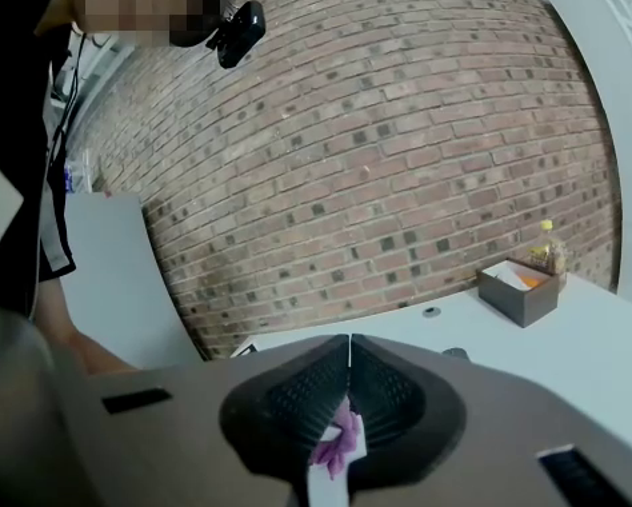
What's the range from the camera to the point at (406,167) (cm)? Digits only. 54.5
Is the point at (259,279) or the point at (340,235) the nearer one? point at (340,235)
Estimate how far the point at (456,304) lies from the point at (406,167) in the physical scene. Answer in cm. Digits only. 46.4
How far is the point at (456,304) from where the picture was taken (cm)? Digits only. 52.1
The point at (379,268) from the point at (340,235), distance (cm)? Digits only. 17.2
depth of the point at (379,268)
Answer in cm. Digits only. 64.8
How far does the point at (463,108) lie from the point of view of this shot (cm)? Digits only. 44.1
Tell me the distance from the viewpoint to the point at (200,148). Answer in cm. Digits only. 70.6
